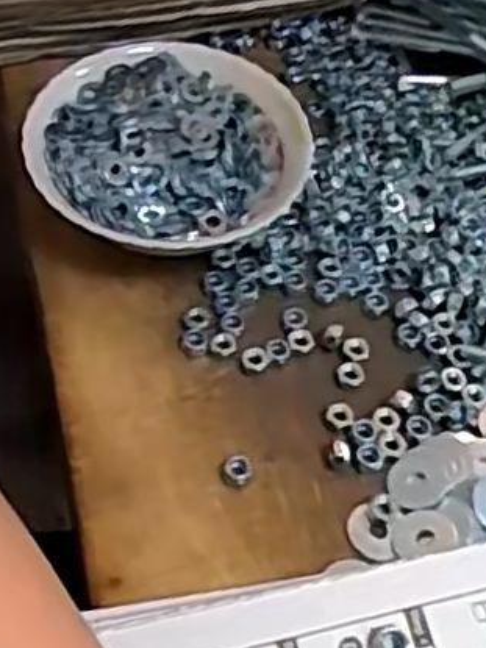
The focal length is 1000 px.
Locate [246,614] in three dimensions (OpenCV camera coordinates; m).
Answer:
(0.001, 0.108, 0.383)

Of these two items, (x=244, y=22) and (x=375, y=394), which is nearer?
(x=375, y=394)

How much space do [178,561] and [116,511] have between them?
0.036 meters

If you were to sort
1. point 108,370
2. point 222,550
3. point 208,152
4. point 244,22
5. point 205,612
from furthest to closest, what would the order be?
point 244,22, point 208,152, point 108,370, point 222,550, point 205,612

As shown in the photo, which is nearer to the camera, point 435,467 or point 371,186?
point 435,467

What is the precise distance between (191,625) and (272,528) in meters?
0.079

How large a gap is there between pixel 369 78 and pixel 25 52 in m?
0.215

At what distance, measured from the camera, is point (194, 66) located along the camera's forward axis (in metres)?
0.550

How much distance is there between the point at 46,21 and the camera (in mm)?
587

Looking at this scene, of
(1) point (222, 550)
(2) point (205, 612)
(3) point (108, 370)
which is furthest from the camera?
(3) point (108, 370)

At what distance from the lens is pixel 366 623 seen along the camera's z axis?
385 millimetres

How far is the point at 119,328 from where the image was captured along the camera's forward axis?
50.0cm

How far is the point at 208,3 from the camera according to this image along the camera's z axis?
613 mm

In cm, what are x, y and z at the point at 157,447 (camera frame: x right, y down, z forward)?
(-4.0, 5.6, 46.4)

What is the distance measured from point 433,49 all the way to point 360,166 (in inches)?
5.04

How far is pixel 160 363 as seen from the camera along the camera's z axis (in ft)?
1.618

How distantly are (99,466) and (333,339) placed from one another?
134 millimetres

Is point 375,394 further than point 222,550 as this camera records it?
Yes

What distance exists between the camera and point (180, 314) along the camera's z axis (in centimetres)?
50.6

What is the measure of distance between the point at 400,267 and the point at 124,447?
176 mm

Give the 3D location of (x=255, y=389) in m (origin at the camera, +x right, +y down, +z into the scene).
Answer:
(0.006, 0.032, 0.490)

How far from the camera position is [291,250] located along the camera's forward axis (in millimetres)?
531

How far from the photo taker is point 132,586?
0.429m
